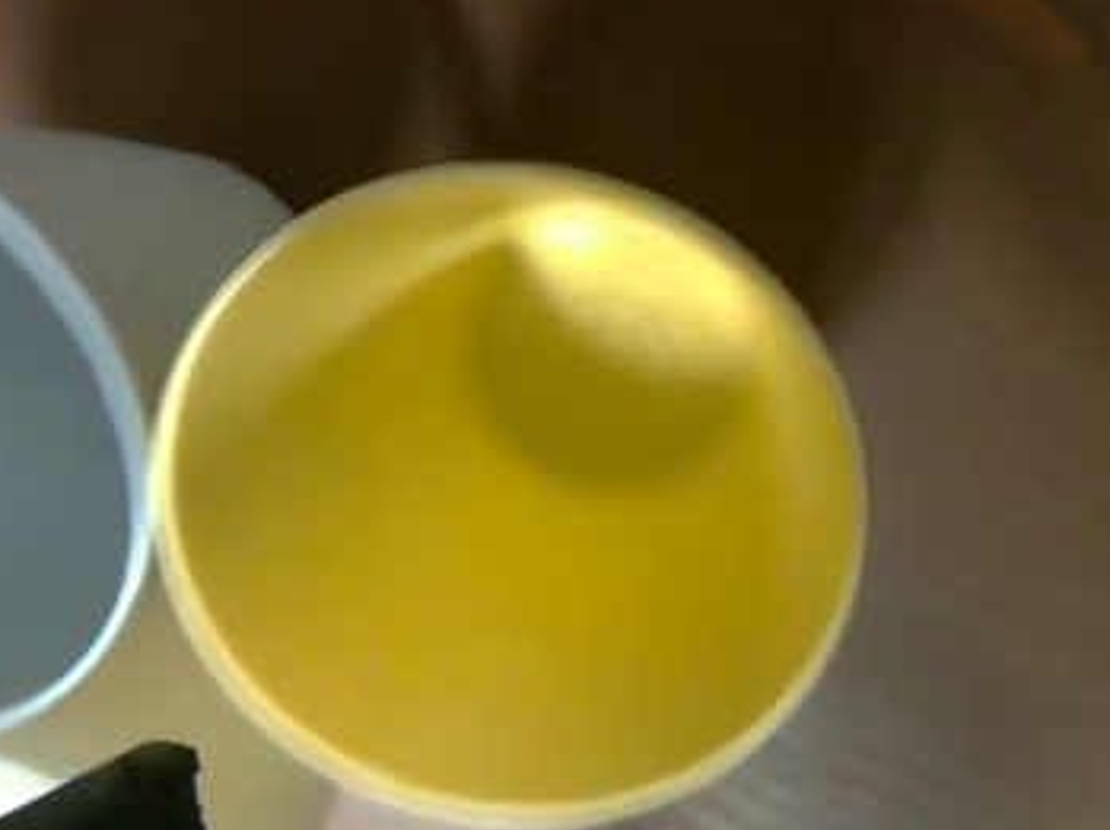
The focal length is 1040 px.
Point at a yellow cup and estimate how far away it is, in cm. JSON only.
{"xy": [507, 478], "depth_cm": 18.9}
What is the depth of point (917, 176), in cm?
17.9
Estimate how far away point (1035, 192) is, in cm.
17.9
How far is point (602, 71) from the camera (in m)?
0.178
